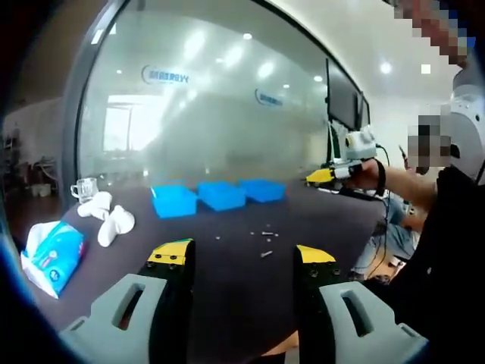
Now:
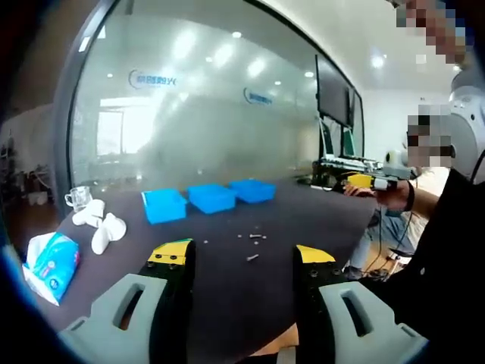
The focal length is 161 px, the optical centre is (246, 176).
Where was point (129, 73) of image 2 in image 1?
[142, 68]
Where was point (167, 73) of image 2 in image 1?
[178, 70]
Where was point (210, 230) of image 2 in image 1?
[220, 227]
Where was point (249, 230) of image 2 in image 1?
[260, 228]
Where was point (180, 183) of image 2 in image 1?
[188, 180]
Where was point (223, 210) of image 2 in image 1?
[233, 208]
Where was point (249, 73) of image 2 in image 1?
[259, 75]
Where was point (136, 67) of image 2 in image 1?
[148, 63]
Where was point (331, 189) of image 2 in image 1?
[338, 192]
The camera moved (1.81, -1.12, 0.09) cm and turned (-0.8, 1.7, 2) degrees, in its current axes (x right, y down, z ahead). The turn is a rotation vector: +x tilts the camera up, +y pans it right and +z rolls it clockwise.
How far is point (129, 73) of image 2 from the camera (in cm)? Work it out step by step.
Same point in image 1: (142, 68)
Lens distortion: too large to triangulate
Depth ≈ 46.7 cm
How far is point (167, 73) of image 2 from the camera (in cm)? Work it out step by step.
Same point in image 1: (178, 70)
Lens distortion: too large to triangulate
Depth ≈ 57.8 cm
